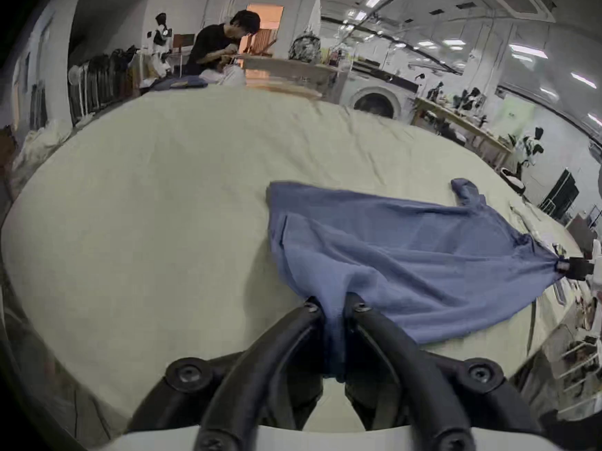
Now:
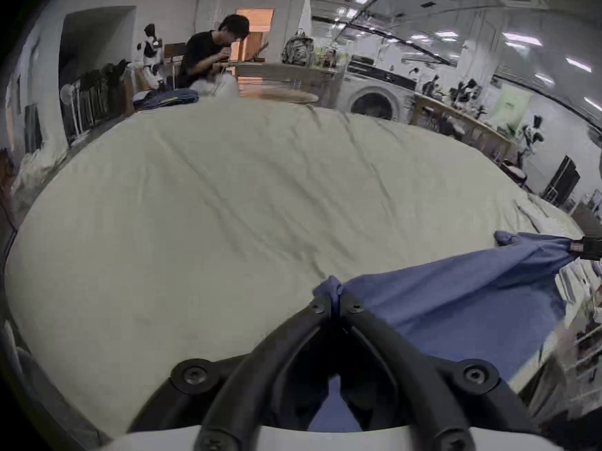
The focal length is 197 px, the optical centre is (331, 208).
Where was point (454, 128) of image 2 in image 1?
[456, 134]
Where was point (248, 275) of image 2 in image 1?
[241, 229]
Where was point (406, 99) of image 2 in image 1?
[408, 101]
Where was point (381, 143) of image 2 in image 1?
[378, 137]
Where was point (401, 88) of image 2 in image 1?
[403, 89]
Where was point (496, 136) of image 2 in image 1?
[496, 145]
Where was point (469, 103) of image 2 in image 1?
[472, 111]
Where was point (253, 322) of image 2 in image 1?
[241, 270]
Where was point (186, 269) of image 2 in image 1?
[184, 222]
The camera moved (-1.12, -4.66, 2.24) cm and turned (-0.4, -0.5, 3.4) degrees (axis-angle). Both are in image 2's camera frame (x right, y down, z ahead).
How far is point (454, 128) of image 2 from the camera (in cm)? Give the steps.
Same point in image 1: (456, 134)
Lens distortion: too large to triangulate
Depth ≈ 367.0 cm
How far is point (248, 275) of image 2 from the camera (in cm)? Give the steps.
Same point in image 1: (241, 229)
Lens distortion: too large to triangulate
Depth ≈ 21.1 cm
